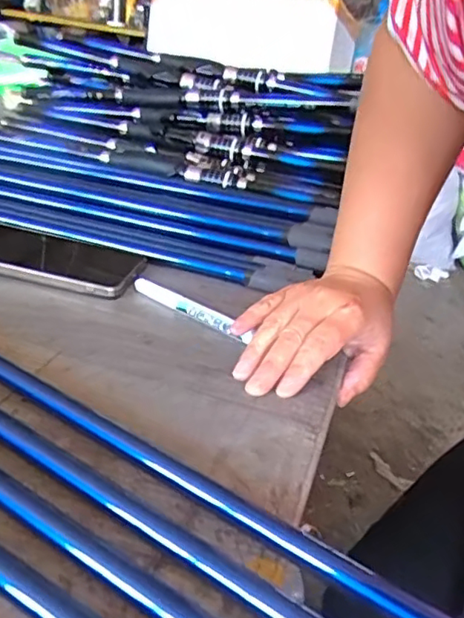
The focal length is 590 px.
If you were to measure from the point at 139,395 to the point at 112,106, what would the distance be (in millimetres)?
634

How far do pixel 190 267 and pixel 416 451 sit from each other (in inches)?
49.84

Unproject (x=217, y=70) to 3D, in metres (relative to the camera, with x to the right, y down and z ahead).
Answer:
(-0.020, -0.335, 0.858)

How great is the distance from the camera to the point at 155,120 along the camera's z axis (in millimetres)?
828

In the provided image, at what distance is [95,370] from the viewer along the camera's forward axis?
0.37m

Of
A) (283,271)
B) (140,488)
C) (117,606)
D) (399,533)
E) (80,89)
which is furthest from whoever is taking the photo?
(80,89)

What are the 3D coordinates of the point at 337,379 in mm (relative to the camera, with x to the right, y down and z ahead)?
(71, 48, 398)

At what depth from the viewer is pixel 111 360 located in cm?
38.3

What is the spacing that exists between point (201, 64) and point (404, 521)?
665 millimetres

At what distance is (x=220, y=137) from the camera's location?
2.635 feet

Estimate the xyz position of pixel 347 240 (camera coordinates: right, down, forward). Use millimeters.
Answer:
(88, -52, 461)

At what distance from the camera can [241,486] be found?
29.5 centimetres

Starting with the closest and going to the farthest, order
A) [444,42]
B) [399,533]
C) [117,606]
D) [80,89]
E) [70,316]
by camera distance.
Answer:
1. [117,606]
2. [444,42]
3. [70,316]
4. [399,533]
5. [80,89]

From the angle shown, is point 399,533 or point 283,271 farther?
point 399,533

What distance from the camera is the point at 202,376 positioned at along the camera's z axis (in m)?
0.38

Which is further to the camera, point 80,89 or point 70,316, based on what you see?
point 80,89

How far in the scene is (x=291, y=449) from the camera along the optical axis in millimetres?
331

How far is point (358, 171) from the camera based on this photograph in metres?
0.46

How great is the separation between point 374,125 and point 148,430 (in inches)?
11.25

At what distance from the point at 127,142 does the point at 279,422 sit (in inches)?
22.24

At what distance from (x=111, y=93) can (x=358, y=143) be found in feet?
1.78

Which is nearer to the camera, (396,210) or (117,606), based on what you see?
(117,606)

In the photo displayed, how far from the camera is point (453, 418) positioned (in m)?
1.71
